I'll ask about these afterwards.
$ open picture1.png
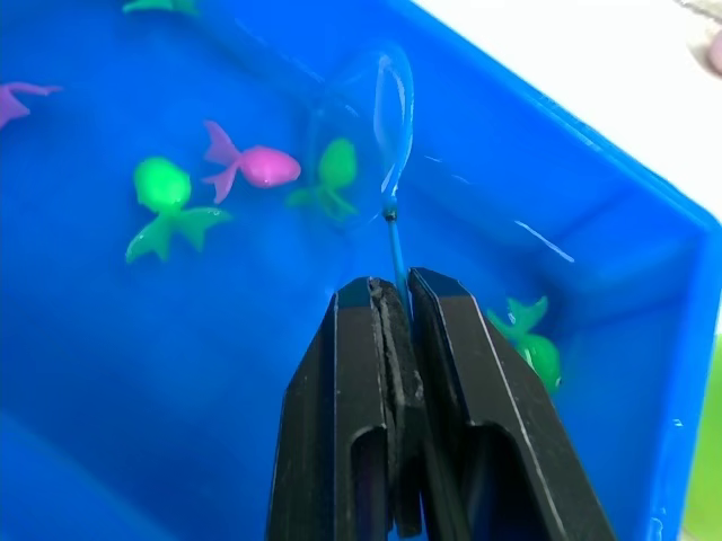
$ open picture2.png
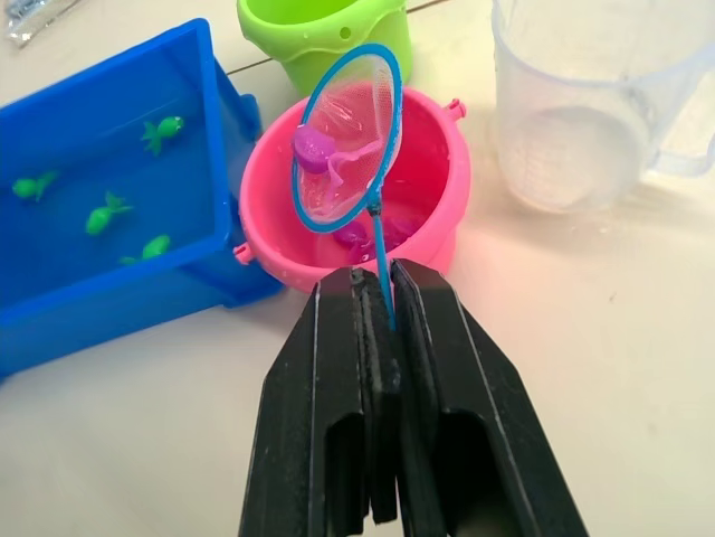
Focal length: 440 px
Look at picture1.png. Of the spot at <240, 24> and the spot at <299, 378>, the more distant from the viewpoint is the spot at <240, 24>.
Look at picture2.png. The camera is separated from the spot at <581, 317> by 23.0 centimetres.
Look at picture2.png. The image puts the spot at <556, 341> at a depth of 22.9 centimetres.
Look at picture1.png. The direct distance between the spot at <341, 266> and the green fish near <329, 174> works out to 3.7 centimetres.
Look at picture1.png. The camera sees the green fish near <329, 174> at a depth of 17.4 centimetres.
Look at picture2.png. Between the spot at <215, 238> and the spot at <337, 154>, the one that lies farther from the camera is the spot at <215, 238>.
